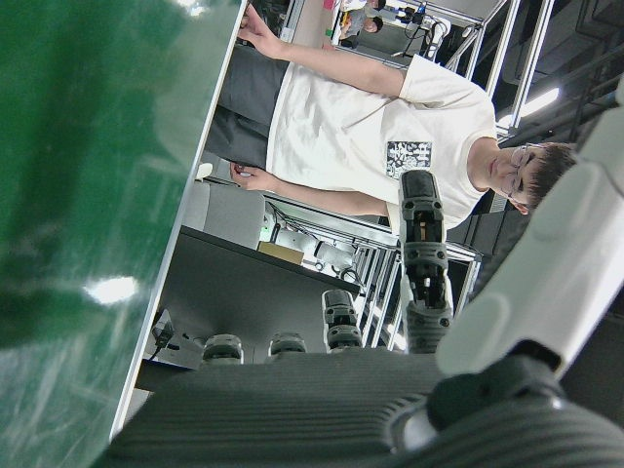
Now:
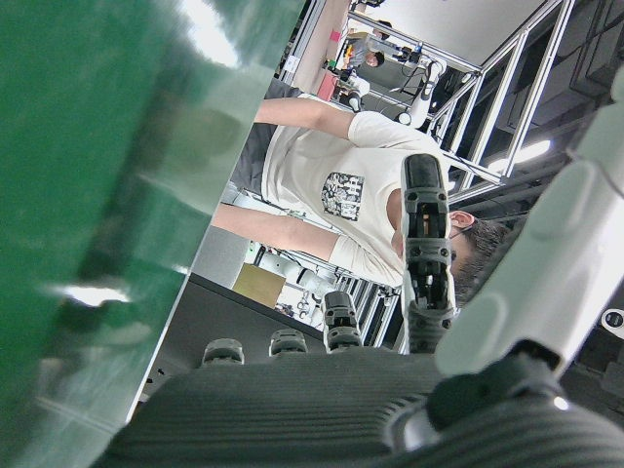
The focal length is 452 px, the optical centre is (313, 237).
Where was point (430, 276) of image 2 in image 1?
moved
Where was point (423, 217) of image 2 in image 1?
moved
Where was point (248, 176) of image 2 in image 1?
[253, 152]
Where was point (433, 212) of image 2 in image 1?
moved
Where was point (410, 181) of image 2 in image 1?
moved
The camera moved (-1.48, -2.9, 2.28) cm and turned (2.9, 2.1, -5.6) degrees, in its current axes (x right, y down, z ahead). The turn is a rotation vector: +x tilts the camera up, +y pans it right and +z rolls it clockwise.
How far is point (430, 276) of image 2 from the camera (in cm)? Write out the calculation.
Same point in image 1: it moved, so can't triangulate
Estimated depth ≈ 18.1 cm
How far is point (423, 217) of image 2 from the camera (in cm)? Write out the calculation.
Same point in image 1: it moved, so can't triangulate
Estimated depth ≈ 17.9 cm
